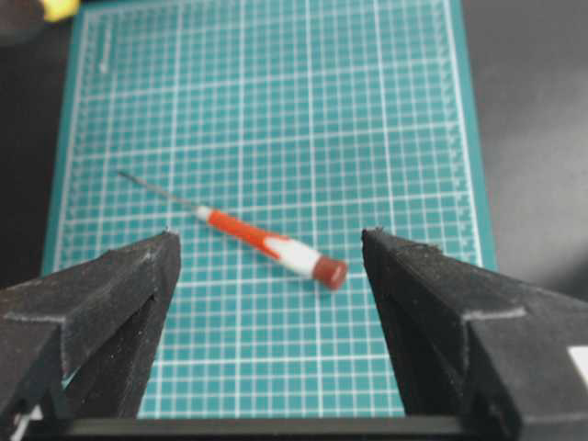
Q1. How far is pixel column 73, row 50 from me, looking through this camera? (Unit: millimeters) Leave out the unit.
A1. 464

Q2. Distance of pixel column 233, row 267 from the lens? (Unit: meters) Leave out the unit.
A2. 0.380

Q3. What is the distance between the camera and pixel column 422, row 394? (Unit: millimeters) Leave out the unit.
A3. 121

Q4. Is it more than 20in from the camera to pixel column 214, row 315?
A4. No.

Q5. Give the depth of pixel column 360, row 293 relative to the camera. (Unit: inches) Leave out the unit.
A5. 14.2

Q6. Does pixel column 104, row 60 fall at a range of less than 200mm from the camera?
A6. No.

